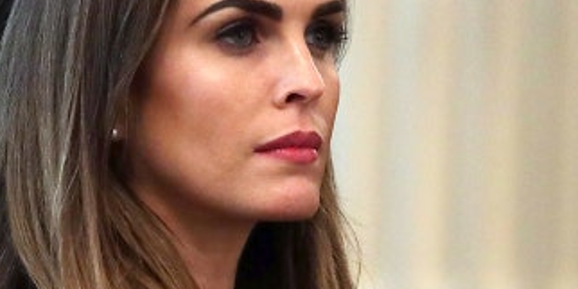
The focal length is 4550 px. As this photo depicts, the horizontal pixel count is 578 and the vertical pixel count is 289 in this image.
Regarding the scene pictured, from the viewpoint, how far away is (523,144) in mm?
7645

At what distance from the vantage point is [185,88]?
454cm

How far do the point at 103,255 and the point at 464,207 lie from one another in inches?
129

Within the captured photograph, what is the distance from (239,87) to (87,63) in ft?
0.52

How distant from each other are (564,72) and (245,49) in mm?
3117

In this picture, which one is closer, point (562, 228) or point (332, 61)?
point (332, 61)

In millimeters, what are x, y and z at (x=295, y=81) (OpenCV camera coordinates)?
(6, -63, 4537)

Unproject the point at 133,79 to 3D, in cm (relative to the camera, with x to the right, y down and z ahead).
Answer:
(-16, -7, 458)

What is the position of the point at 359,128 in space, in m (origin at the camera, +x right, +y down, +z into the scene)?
(0.12, -0.03, 7.59)

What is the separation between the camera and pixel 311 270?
5158 mm

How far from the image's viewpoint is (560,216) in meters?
7.67

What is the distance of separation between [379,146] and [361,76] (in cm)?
12

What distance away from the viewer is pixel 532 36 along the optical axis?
7642 millimetres

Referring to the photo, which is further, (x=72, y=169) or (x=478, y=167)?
(x=478, y=167)

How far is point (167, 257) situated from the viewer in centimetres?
453

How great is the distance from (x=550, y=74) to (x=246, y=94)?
3.15 metres

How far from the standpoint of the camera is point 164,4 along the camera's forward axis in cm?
448

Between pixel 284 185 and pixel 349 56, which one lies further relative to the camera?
pixel 349 56

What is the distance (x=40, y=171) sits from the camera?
4.50 metres

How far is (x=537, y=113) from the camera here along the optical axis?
7641 millimetres

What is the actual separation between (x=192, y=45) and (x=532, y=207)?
3150 millimetres
